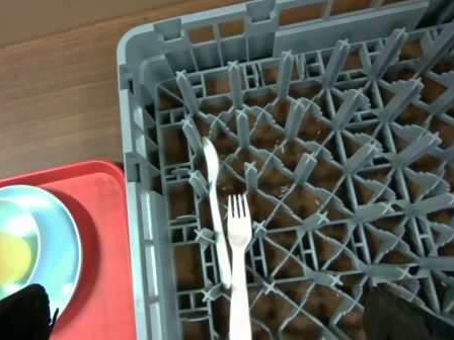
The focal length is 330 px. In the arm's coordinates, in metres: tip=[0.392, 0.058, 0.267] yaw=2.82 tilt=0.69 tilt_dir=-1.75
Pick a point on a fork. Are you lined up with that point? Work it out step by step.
Fork: at (237, 264)
Going straight down, the gripper lands at: (236, 276)
Error right in the image ≈ 0.001 m
Error up in the image ≈ 0.012 m
Image right, in the arm's axes = (cos(yaw), sin(yaw)) = (cos(2.82), sin(2.82)) = (-0.949, 0.316)
Image up, in the arm's axes = (-sin(yaw), cos(yaw)) = (-0.316, -0.949)
Move = error right * image right + error up * image up = 0.001 * (-0.949, 0.316) + 0.012 * (-0.316, -0.949) = (-0.005, -0.011) m
New position = tip + move = (0.392, 0.058) + (-0.005, -0.011) = (0.387, 0.047) m
Distance to move = sqrt((-0.005)^2 + (-0.011)^2) = 0.012 m
Lined up (within 0.02 m)? 0.012 < 0.02, so yes
